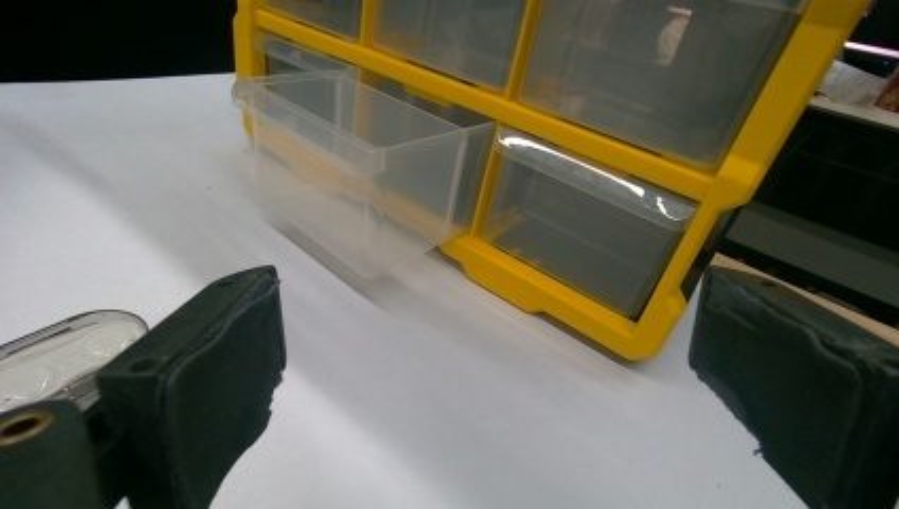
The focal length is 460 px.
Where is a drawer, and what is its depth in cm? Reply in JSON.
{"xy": [590, 225], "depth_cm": 26.6}
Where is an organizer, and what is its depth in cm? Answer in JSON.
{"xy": [645, 94], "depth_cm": 22.6}
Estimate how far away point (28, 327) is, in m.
0.22
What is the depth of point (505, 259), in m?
0.30
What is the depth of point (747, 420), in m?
0.08
